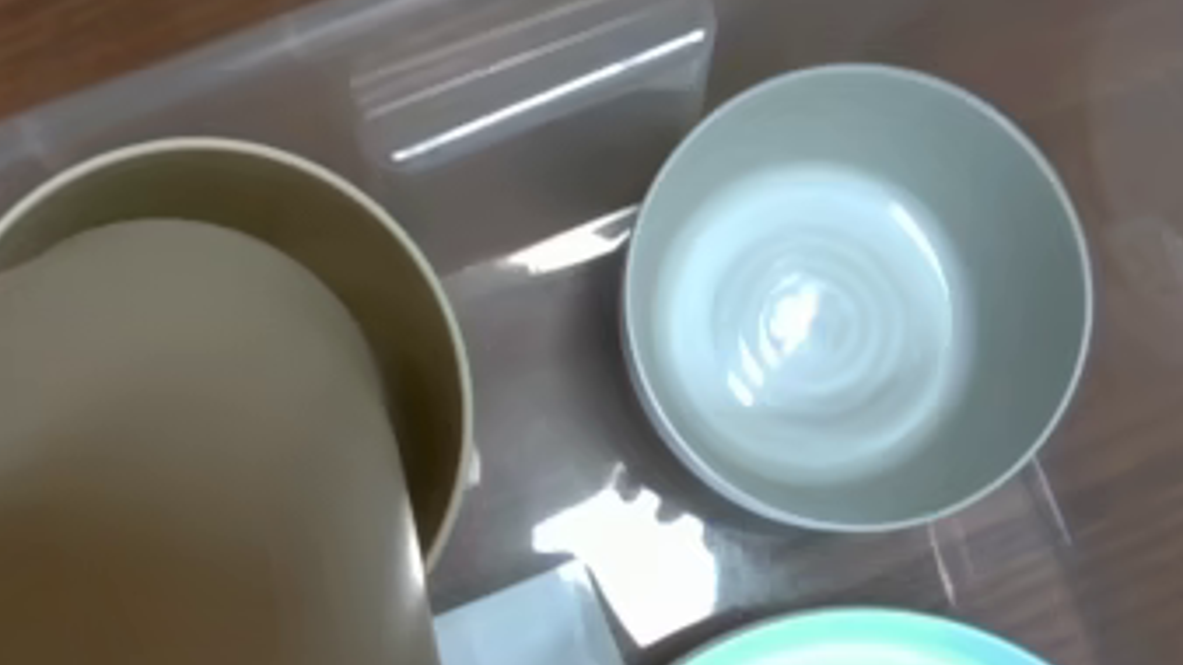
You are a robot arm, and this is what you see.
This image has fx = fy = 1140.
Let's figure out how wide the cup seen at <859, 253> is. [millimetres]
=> 121
